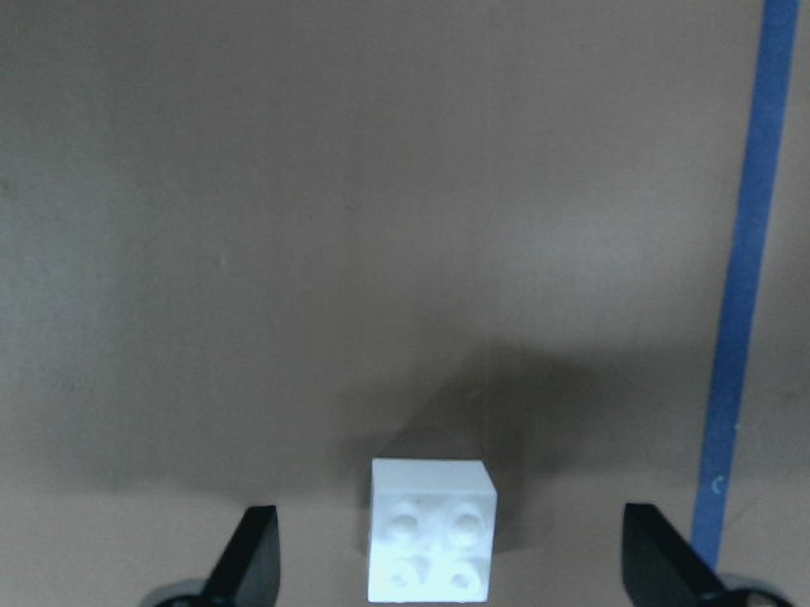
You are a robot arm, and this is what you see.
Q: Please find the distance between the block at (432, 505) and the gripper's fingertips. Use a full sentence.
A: The gap from the gripper tips to the block at (432, 505) is around 0.017 metres.
